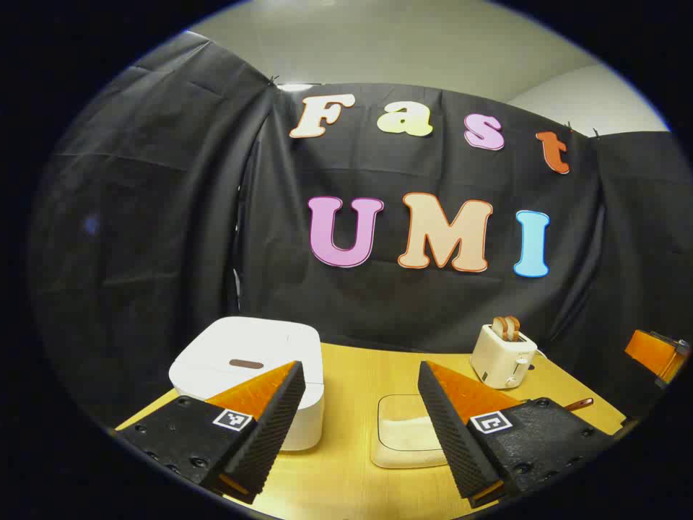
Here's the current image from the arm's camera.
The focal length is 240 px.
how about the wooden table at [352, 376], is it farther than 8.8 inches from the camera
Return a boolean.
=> True
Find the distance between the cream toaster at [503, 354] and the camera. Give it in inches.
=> 16.7
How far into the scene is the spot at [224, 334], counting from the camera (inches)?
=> 14.8
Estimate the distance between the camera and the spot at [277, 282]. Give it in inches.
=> 35.1
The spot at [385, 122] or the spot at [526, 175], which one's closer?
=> spot at [526, 175]
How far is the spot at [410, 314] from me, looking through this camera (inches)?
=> 32.3
